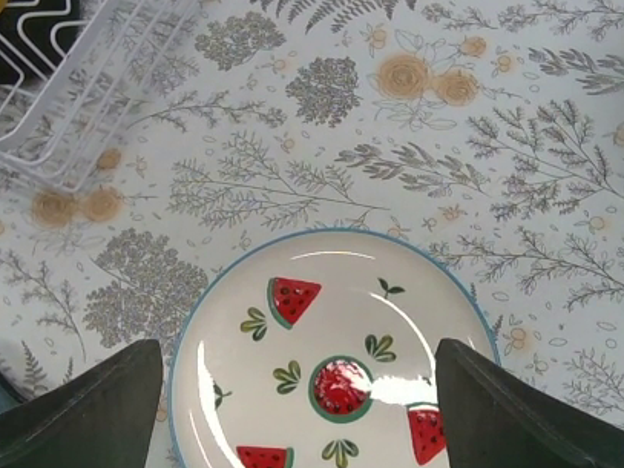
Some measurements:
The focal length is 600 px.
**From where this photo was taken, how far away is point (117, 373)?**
Approx. 0.115 metres.

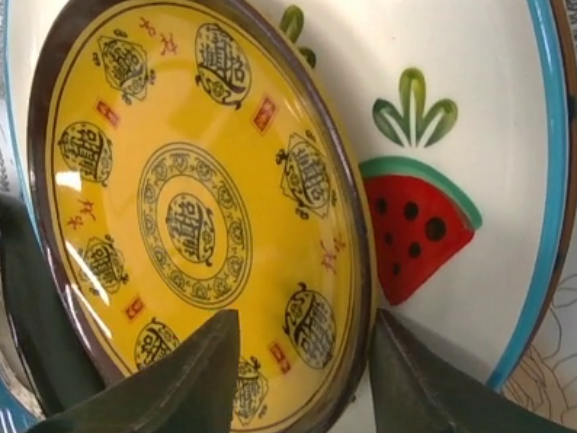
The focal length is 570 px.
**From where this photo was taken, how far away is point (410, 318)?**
Approx. 0.143 metres.

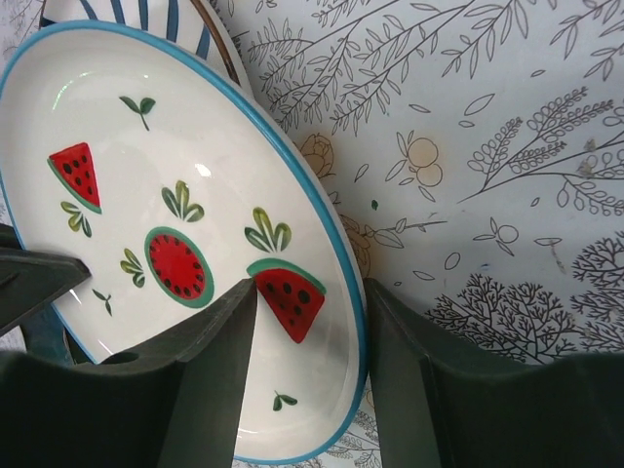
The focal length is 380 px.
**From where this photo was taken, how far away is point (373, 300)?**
Approx. 0.121 metres.

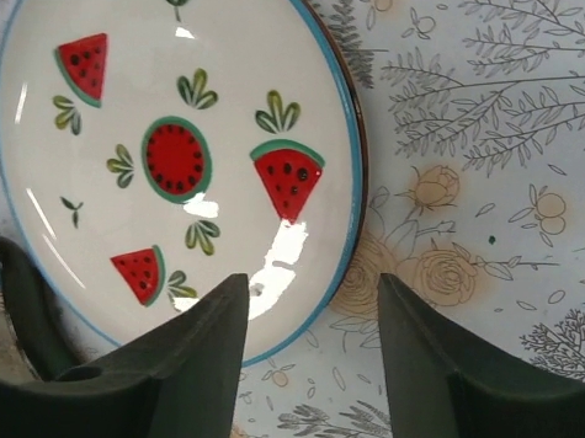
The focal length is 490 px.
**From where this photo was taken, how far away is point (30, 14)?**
Approx. 0.238 metres.

